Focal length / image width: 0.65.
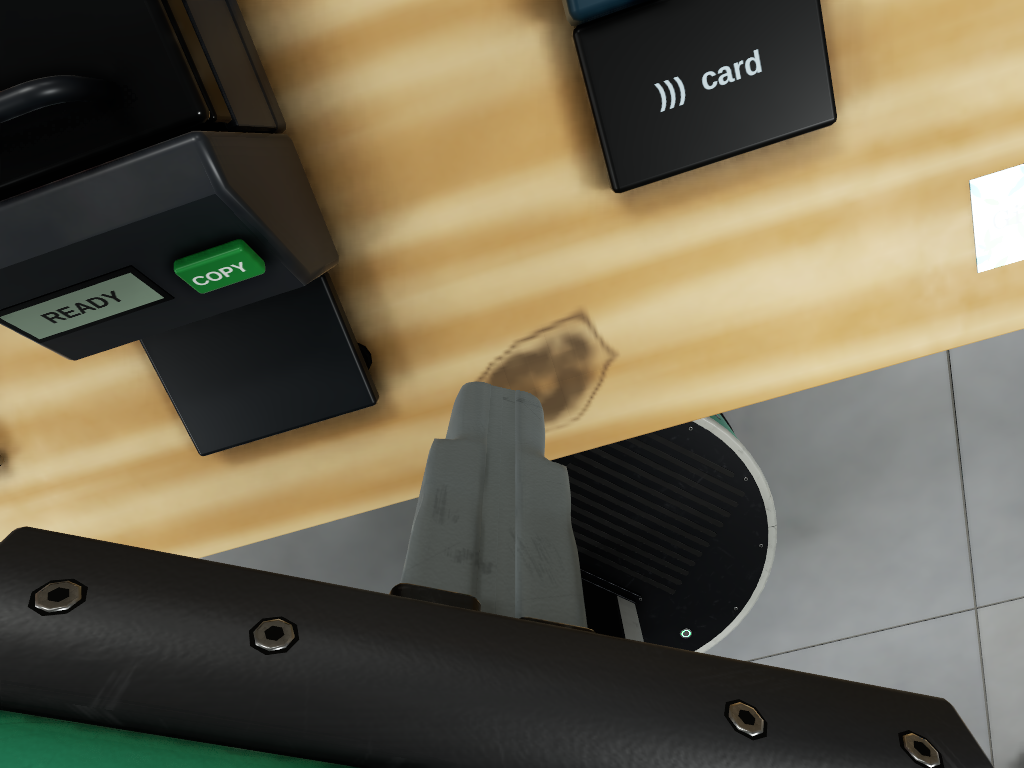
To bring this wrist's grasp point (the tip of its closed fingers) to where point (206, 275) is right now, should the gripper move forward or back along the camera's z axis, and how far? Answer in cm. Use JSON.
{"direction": "forward", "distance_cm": 13.5}

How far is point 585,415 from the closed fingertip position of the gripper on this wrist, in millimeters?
264

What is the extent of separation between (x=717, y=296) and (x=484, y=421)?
0.291 m

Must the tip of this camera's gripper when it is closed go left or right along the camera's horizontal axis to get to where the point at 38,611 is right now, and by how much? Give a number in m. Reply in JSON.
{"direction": "left", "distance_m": 0.040}

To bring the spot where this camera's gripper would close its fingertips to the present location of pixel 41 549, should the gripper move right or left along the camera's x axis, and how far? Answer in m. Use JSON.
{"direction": "left", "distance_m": 0.044}

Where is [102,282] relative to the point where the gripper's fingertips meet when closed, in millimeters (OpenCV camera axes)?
(-179, -55, 136)

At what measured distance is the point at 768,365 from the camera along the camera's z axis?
41.0cm

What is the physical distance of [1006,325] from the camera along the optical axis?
0.399 m

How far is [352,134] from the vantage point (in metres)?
0.370

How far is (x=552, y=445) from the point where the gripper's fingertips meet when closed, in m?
0.270

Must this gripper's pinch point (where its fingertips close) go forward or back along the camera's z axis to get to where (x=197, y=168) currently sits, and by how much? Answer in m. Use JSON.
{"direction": "forward", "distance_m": 0.103}

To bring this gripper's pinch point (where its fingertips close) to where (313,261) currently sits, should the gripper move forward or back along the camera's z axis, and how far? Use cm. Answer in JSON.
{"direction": "forward", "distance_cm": 17.7}

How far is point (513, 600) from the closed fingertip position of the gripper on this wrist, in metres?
0.070

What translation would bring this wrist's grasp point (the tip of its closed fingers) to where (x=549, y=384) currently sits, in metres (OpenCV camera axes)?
(0.028, -0.009, 0.253)

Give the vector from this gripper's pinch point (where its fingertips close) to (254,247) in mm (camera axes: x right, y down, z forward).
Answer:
(-111, -71, 138)

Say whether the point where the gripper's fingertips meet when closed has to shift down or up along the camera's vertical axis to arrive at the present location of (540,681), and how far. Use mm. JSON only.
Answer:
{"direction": "down", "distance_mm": 22}

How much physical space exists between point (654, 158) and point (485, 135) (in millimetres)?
93

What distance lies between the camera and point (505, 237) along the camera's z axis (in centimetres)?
38.7

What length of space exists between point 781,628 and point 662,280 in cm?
140.9

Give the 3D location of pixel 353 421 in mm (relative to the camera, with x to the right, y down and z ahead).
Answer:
(-101, 24, 428)
